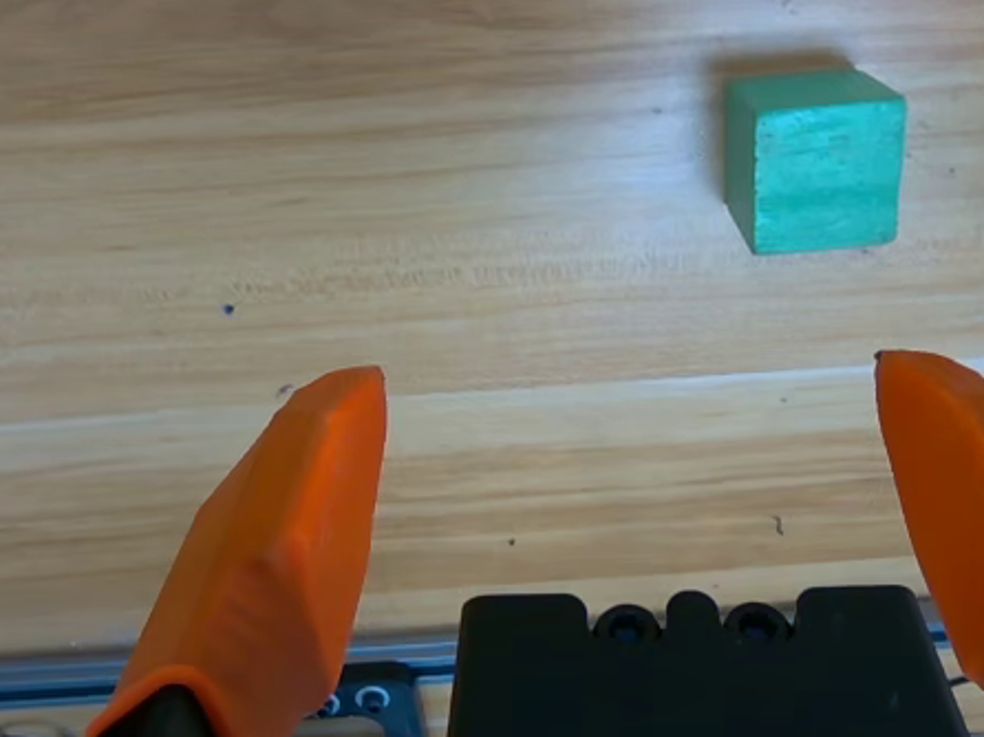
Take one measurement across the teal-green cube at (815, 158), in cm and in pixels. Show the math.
True span: about 5.3 cm
Edges: (815, 71), (815, 250)
Apparent span = 250 - 71 = 179 px
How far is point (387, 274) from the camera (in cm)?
28.4
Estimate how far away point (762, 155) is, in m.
0.229
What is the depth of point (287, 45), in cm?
24.9
